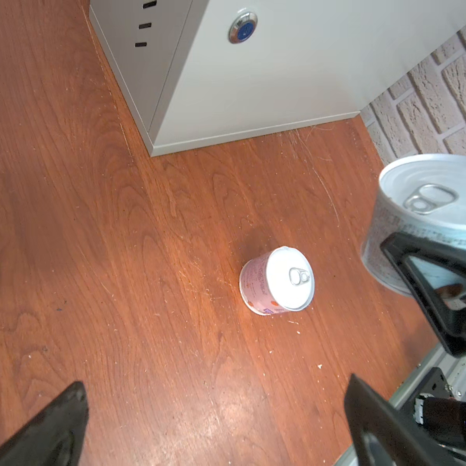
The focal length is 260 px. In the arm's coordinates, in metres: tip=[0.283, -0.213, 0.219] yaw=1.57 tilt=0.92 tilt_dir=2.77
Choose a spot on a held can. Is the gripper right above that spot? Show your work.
Held can: at (448, 218)
Spot straight below the gripper: (127, 367)
Gap right in the picture ≈ 0.128 m
Gap up in the picture ≈ 0.078 m
Picture right, in the arm's axes = (cos(yaw), sin(yaw)) = (cos(1.57), sin(1.57)) = (0.001, 1.000)
Picture up, in the arm's axes = (-sin(yaw), cos(yaw)) = (-1.000, 0.001)
Move = gap right × picture right + gap up × picture up = 0.128 × (0.001, 1.000) + 0.078 × (-1.000, 0.001) = (-0.078, 0.128) m
Goal = tip + move = (0.283, -0.213) + (-0.078, 0.128) = (0.205, -0.085) m
Distance to move = √((-0.078)² + 0.128²) = 0.150 m
Lined up (within 0.02 m)? 0.150 ≥ 0.02, so no
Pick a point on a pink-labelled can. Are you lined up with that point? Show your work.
Pink-labelled can: at (277, 280)
Spot straight below the gripper: (127, 367)
Gap right in the picture ≈ 0.151 m
Gap up in the picture ≈ 0.086 m
Picture right, in the arm's axes = (cos(yaw), sin(yaw)) = (cos(1.57), sin(1.57)) = (0.001, 1.000)
Picture up, in the arm's axes = (-sin(yaw), cos(yaw)) = (-1.000, 0.001)
Move = gap right × picture right + gap up × picture up = 0.151 × (0.001, 1.000) + 0.086 × (-1.000, 0.001) = (-0.086, 0.151) m
Goal = tip + move = (0.283, -0.213) + (-0.086, 0.151) = (0.197, -0.062) m
Distance to move = √((-0.086)² + 0.151²) = 0.174 m
Lined up (within 0.02 m)? 0.174 ≥ 0.02, so no
